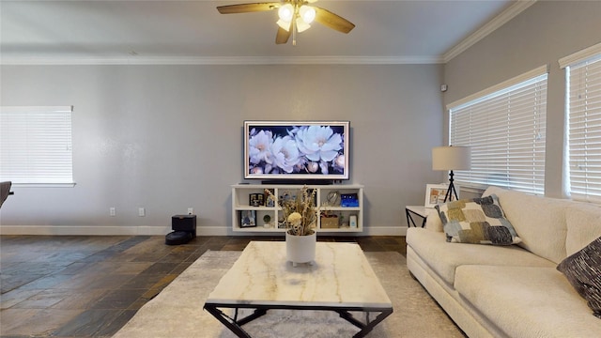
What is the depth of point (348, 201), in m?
3.89
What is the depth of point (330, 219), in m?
3.86
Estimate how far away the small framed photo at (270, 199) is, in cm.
395.5
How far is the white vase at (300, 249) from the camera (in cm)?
171.0
